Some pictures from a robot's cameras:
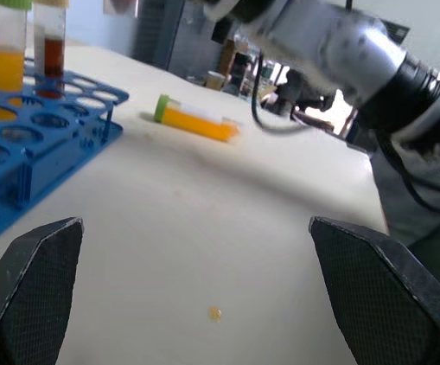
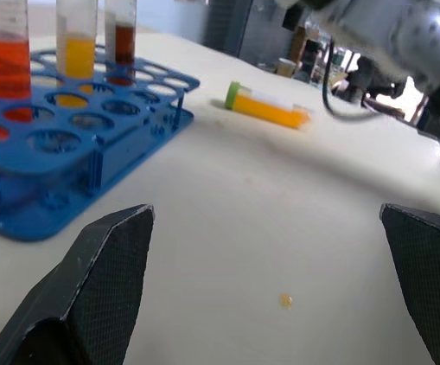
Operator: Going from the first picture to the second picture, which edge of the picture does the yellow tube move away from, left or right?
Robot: Left
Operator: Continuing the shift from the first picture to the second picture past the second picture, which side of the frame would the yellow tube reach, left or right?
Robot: Right
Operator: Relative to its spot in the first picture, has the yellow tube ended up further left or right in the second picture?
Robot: Right
